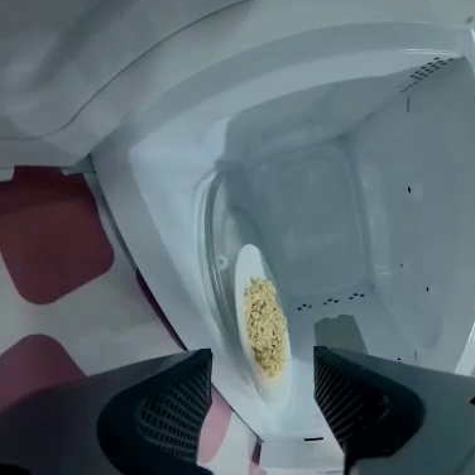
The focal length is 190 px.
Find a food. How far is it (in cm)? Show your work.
Pixel: (265, 322)
Opposite edges: (258, 279), (275, 377)
Size in the image = sqrt((275 - 258)**2 + (377 - 279)**2) = 99 px
Real size ~ 8.8 cm
Distance from the camera = focal length * real size / size in the image = 190 * 8.8 / 99 = 16.9 cm
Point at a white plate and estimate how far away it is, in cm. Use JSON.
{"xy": [252, 265], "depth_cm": 17.3}
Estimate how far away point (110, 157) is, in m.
0.07
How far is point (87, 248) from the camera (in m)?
0.09
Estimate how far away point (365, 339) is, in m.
0.25
